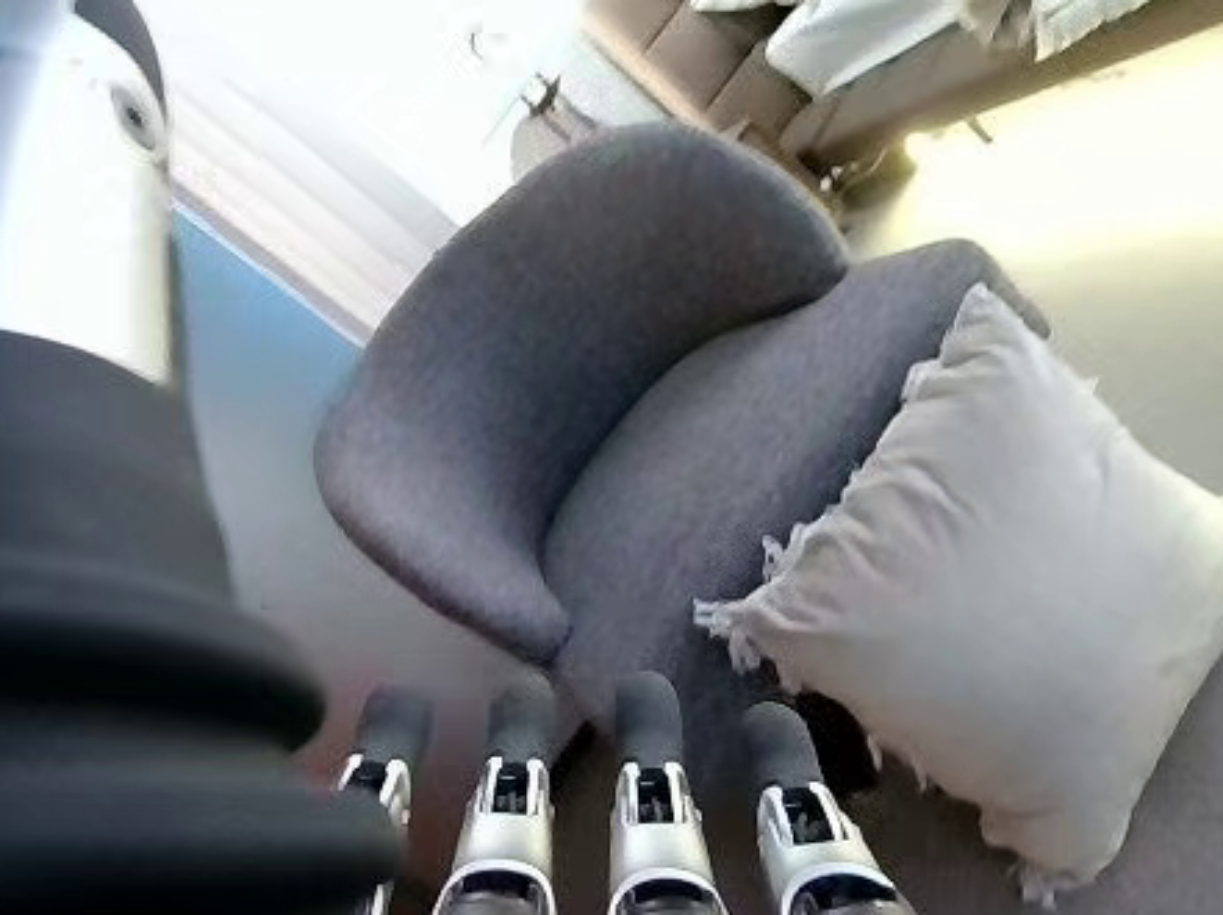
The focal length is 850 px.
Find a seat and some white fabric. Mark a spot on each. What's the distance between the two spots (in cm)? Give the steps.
Seat: pixel (644, 370), depth: about 139.5 cm
White fabric: pixel (1019, 594), depth: about 73.8 cm
Gap in the image plane: about 38.8 cm
Depth gap = 139.5 - 73.8 = 65.7 cm
Distance = sqrt(gap in the image plane^2 + depth gap^2) = sqrt(38.8^2 + 65.7^2) = 76.3 cm
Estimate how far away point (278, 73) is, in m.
2.137
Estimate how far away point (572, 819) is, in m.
1.560
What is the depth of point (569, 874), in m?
1.472
